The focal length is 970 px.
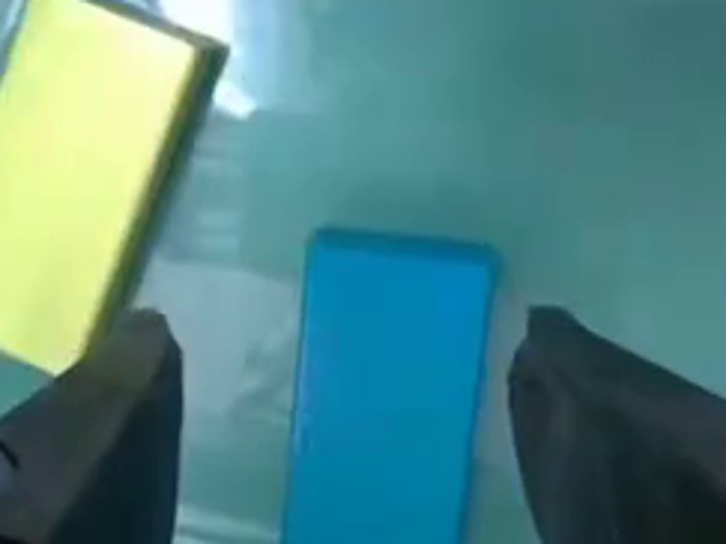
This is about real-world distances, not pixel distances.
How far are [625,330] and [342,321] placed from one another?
2.06 inches

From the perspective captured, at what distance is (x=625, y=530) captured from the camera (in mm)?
84

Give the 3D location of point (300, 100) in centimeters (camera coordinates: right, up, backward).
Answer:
(-1.1, 2.9, -16.3)

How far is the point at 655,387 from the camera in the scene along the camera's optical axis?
0.287ft

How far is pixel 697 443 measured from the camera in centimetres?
7.7

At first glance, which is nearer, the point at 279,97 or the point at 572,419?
the point at 572,419

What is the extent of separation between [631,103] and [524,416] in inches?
3.05

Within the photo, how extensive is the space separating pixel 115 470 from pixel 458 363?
89mm

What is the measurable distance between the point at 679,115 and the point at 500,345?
0.160ft

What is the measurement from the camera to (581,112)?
16.4 centimetres

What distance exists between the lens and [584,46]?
0.528ft

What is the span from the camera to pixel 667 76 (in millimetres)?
163

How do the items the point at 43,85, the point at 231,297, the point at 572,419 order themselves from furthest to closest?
the point at 231,297 > the point at 43,85 > the point at 572,419

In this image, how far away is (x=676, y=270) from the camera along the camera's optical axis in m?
0.17

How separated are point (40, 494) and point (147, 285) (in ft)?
0.36

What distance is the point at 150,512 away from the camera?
0.284 ft

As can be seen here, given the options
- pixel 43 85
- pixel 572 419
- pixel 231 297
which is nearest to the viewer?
pixel 572 419

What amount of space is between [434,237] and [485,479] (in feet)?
0.15

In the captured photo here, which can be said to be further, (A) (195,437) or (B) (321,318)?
(A) (195,437)

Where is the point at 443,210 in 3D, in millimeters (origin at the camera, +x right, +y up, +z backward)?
(13, 11, -168)

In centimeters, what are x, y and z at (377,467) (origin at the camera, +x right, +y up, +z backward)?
(0.2, -3.1, -16.1)

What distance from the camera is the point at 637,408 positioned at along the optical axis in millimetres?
83
